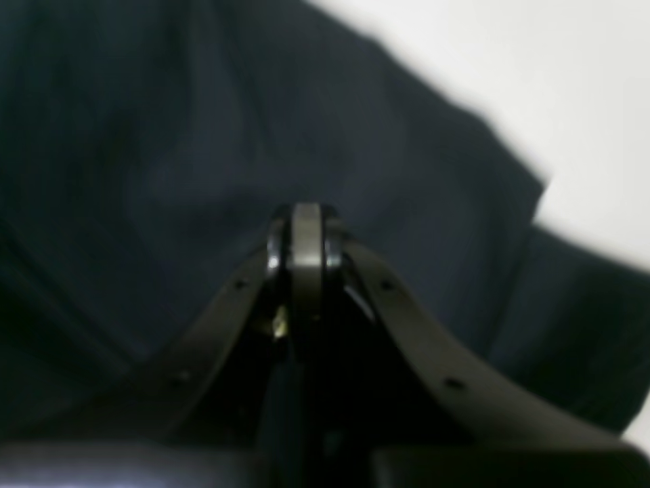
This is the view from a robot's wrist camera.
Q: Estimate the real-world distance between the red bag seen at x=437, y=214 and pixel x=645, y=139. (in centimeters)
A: Not in view
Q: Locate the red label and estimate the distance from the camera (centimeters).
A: Not found
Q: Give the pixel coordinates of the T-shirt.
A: x=114, y=170
